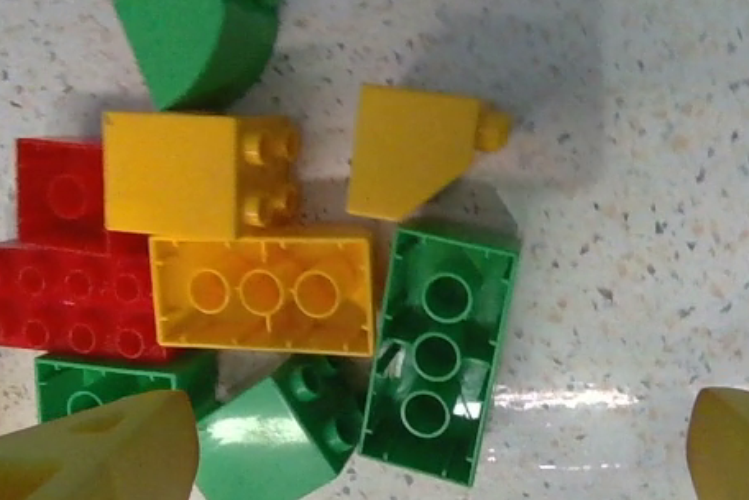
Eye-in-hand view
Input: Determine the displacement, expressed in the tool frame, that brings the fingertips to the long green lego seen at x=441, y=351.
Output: right by 0.1 cm, down by 4.4 cm, forward by 6.6 cm
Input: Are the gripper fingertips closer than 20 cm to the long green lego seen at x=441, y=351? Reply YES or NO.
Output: YES
